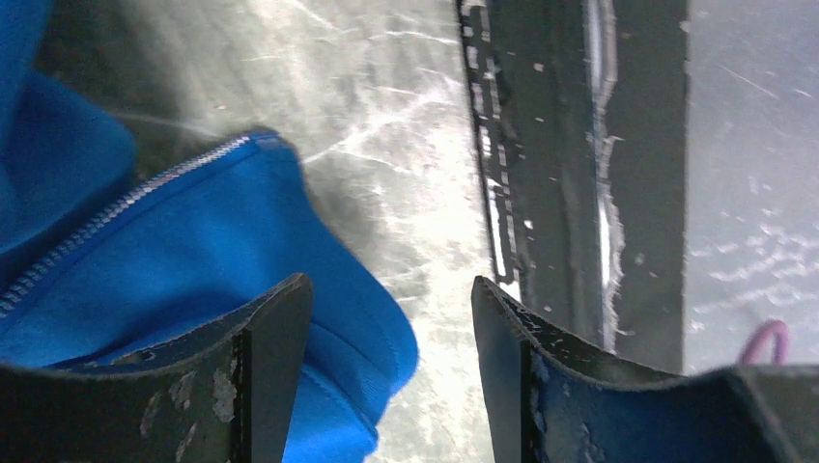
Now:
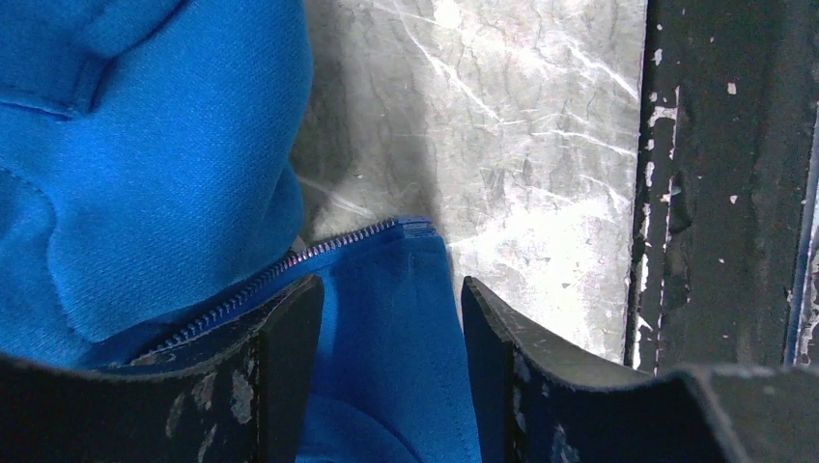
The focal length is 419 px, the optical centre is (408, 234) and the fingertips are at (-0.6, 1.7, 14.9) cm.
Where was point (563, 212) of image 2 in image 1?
[411, 104]
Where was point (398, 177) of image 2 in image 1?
[258, 100]
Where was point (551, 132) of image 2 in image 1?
[385, 34]
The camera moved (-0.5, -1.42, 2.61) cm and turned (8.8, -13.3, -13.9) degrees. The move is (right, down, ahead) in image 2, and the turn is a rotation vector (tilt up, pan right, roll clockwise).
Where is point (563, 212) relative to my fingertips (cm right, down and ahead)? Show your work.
In image 1: (411, 104)
Lens distortion: small
With the camera's turn undone = (411, 104) rotated by (-8.8, 13.3, 13.9) degrees = (532, 184)
Shift in x = 532 - 563 = -31 px
Pixels from centre = 532 - 408 = 124 px
Depth = (focal length * move right - pixels from centre * move ahead) / shift = (419 * (-0.5) - 124 * 2.61) / (-31) = (-209.5 - 323.64) / (-31) = -533.14 / (-31) = 17.2 cm
Right of the camera = (x - centre x) * depth / focal length = (563 - 408) * 17.2 / 419 = 6.4 cm
Down from the camera = (y - centre y) * depth / focal length = (212 - 234) * 17.2 / 419 = -0.9 cm
From the fingertips = (right, down, depth) - fingertips = (6.4, -0.9, 17.2) - (-0.6, 1.7, 14.9) = (7.0, -2.6, 2.3) cm
Between the fingers? no
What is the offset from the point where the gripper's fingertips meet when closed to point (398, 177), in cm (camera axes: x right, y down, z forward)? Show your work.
In image 1: (258, 100)
Lens distortion: small
With the camera's turn undone = (258, 100) rotated by (-8.8, 13.3, 13.9) degrees = (389, 154)
Shift in y = 154 - 177 = -23 px
Pixels from centre = 154 - 234 = -80 px
Depth = (focal length * move down - pixels from centre * move ahead) / shift = (419 * (-1.42) - (-80) * 2.61) / (-23) = (-594.98 - (-208.8)) / (-23) = -386.18 / (-23) = 16.8 cm
Right of the camera = (x - centre x) * depth / focal length = (398 - 408) * 16.8 / 419 = -0.4 cm
Down from the camera = (y - centre y) * depth / focal length = (177 - 234) * 16.8 / 419 = -2.3 cm
From the fingertips = (right, down, depth) - fingertips = (-0.4, -2.3, 16.8) - (-0.6, 1.7, 14.9) = (0.2, -4.0, 1.9) cm
Between the fingers? no
